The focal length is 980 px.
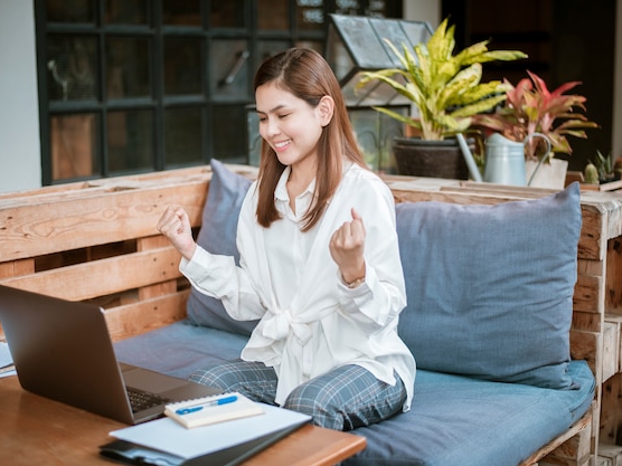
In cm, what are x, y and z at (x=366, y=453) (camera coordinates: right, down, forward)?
(11, 43, 190)

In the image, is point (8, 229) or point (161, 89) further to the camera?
point (161, 89)

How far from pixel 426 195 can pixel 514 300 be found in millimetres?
468

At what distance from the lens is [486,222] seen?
2.35 meters

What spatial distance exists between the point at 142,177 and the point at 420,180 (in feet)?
2.81

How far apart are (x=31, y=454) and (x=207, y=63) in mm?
3734

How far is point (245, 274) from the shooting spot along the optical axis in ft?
7.12

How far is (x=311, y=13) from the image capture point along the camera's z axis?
5.54m

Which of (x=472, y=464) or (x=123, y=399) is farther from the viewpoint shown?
(x=472, y=464)

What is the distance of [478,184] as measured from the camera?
2.69 meters

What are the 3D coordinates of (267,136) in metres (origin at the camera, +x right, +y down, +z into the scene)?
(-0.09, -0.20, 2.06)

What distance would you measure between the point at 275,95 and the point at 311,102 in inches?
3.1

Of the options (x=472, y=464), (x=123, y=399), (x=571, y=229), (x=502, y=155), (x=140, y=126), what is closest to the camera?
(x=123, y=399)

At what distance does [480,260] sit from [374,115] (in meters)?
1.09

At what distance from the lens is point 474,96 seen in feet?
9.49

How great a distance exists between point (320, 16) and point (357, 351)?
3.87 meters

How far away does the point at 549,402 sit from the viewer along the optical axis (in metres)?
2.18

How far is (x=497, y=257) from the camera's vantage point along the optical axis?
231 centimetres

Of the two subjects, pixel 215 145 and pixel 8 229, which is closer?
pixel 8 229

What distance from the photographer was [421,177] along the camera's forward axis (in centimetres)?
296

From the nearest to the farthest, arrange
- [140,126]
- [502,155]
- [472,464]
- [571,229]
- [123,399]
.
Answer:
[123,399] → [472,464] → [571,229] → [502,155] → [140,126]

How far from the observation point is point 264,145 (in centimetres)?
222

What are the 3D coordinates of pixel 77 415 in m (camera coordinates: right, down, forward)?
(-0.38, 0.29, 1.57)
